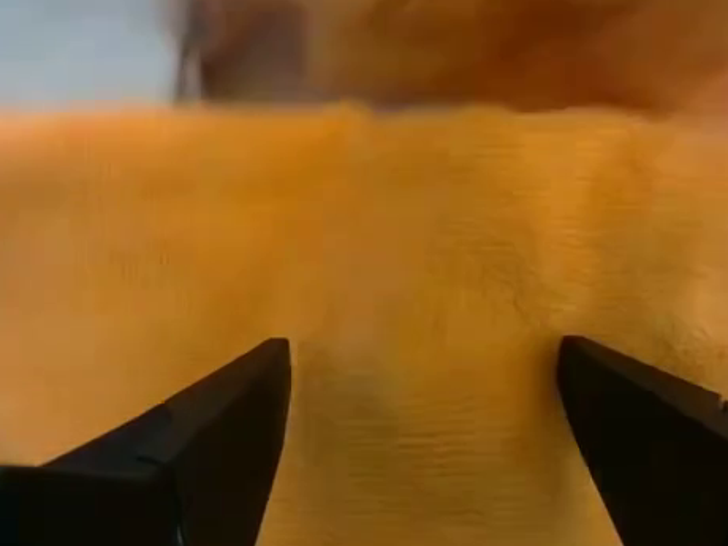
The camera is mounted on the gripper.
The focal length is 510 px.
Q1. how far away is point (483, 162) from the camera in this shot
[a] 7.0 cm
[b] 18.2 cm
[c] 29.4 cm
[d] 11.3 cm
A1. d

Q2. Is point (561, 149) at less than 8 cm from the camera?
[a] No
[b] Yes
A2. a

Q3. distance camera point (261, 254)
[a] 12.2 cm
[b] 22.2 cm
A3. a

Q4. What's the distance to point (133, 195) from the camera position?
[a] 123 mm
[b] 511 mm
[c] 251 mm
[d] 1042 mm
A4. a

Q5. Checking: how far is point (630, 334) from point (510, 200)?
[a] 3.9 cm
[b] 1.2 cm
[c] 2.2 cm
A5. a

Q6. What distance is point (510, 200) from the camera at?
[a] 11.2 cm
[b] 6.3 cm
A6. a

